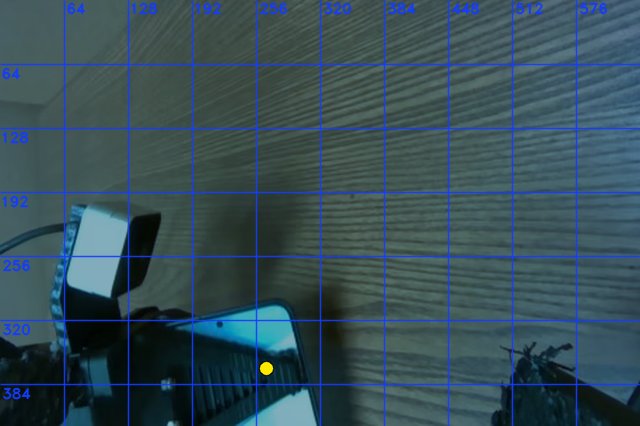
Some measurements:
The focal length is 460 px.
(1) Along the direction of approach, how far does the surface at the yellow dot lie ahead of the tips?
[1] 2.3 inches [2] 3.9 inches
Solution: [2]
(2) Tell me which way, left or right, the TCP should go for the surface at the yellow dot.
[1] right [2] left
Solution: [2]
